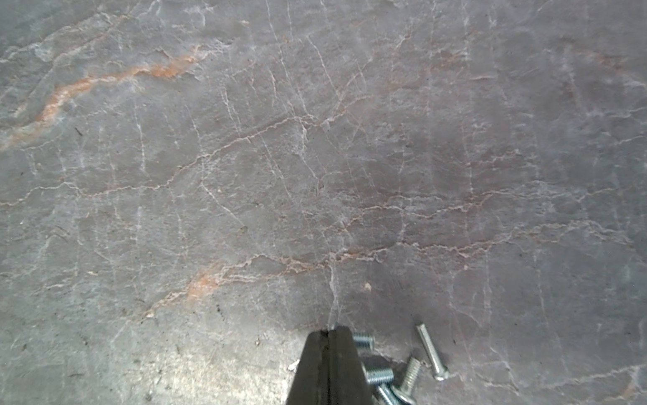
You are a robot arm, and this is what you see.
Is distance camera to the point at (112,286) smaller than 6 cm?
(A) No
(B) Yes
A
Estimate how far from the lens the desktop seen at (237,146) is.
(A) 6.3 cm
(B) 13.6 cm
B
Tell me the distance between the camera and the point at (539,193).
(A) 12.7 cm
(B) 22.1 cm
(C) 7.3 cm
A
